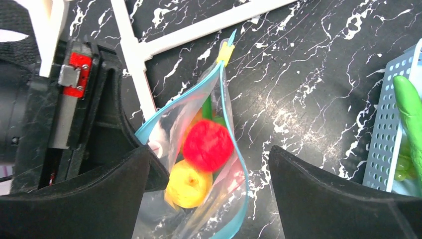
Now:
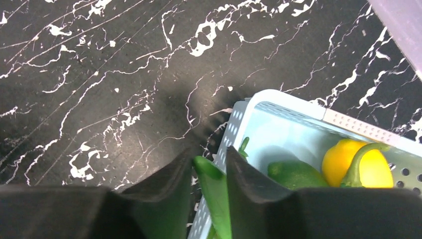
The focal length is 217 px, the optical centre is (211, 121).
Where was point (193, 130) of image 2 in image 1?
[355, 89]
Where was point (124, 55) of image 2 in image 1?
[300, 50]
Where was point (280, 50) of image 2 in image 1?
[418, 18]
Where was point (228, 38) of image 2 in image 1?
[371, 21]
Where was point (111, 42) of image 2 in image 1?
[291, 44]
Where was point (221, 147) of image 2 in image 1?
[384, 95]
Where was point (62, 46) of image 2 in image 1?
[263, 53]
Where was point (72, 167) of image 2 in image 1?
[275, 125]
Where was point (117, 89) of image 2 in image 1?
[298, 72]
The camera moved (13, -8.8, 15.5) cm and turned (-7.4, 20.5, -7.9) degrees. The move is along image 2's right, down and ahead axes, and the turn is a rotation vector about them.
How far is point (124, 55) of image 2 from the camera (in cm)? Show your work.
Match in image 1: (300, 50)
Lens distortion: small
Without the rotation = (300, 50) rotated by (7.4, -20.5, 7.9) degrees = (230, 32)
Disparity in x = 230 - 124 = 106 px
Pixels from centre = 230 - 211 = 19 px
Depth = (focal length · move right - pixels from centre · move ahead) / disparity = (217 · 13 - 19 · 15.5) / 106 = (2821 - 294.5) / 106 = 2526.5 / 106 = 23.8 cm
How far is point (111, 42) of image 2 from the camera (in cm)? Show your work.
Match in image 1: (291, 44)
Lens distortion: small
Without the rotation = (291, 44) rotated by (7.4, -20.5, 7.9) degrees = (223, 24)
Disparity in x = 223 - 111 = 112 px
Pixels from centre = 223 - 211 = 12 px
Depth = (focal length · move right - pixels from centre · move ahead) / disparity = (217 · 13 - 12 · 15.5) / 112 = (2821 - 186) / 112 = 2635 / 112 = 23.5 cm
